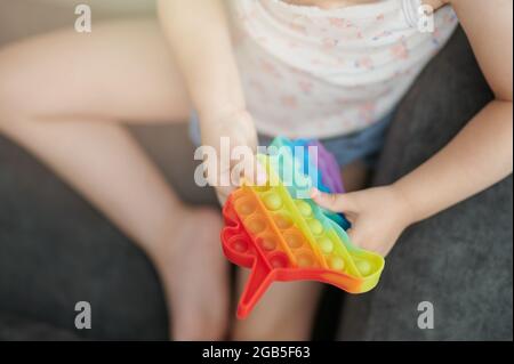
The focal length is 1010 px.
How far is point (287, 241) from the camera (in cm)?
67.0
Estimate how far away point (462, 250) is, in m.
0.868
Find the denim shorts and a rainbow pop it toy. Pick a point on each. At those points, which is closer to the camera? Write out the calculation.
Denim shorts: pixel (336, 145), depth ≈ 89.2 cm
Rainbow pop it toy: pixel (290, 236), depth ≈ 67.3 cm
Compare the depths: 67.3 < 89.2
Closer: rainbow pop it toy
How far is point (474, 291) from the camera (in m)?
0.872
